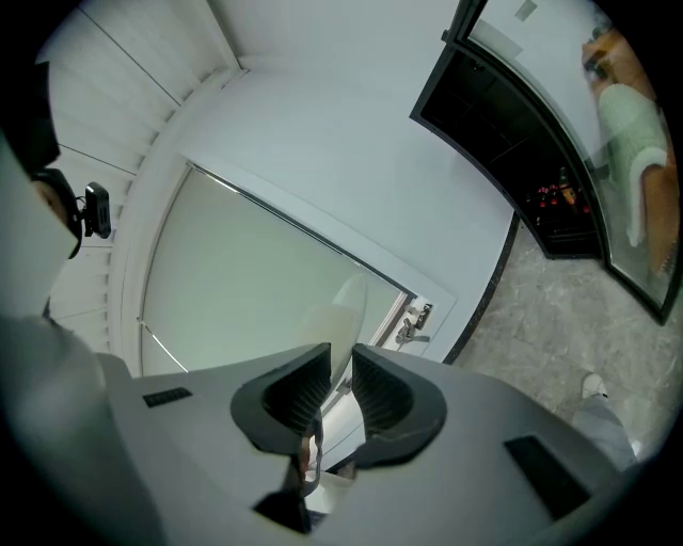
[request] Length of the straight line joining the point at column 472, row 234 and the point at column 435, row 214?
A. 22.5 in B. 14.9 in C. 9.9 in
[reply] C
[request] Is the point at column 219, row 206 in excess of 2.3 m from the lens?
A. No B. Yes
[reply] A
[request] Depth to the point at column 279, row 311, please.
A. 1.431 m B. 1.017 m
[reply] B
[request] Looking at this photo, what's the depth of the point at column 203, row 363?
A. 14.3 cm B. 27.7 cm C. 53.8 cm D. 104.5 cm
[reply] D
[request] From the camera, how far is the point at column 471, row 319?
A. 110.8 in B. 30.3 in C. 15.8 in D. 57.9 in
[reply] B
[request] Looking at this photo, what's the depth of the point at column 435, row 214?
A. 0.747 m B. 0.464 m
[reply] A
